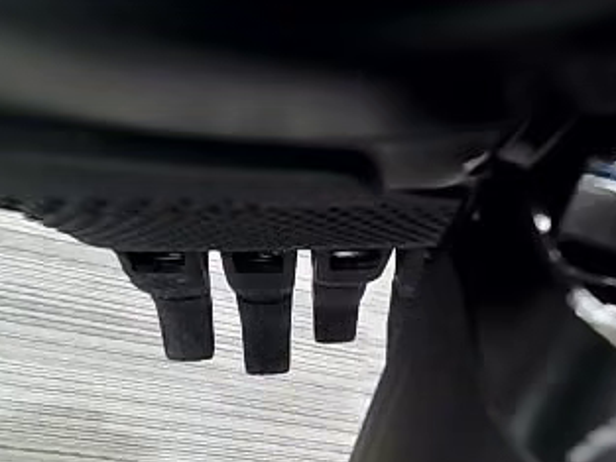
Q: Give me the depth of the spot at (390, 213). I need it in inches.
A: about 3.2in
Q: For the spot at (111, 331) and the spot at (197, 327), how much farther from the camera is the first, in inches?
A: about 18.7in
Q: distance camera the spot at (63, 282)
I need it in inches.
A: about 25.2in
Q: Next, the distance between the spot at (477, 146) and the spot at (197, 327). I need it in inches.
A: about 4.6in
